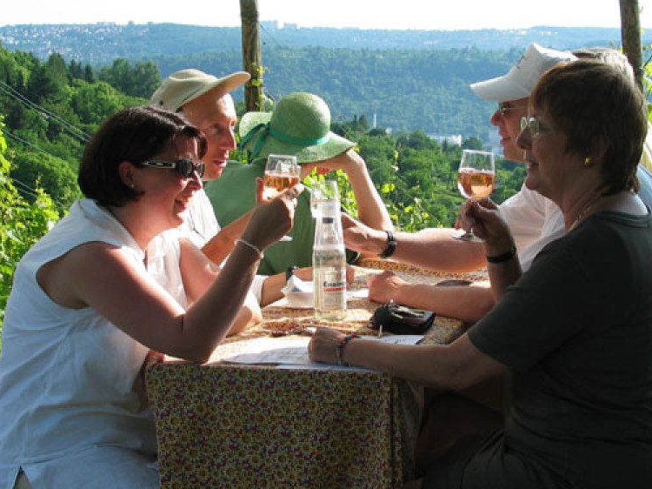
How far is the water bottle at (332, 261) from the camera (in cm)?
272.7
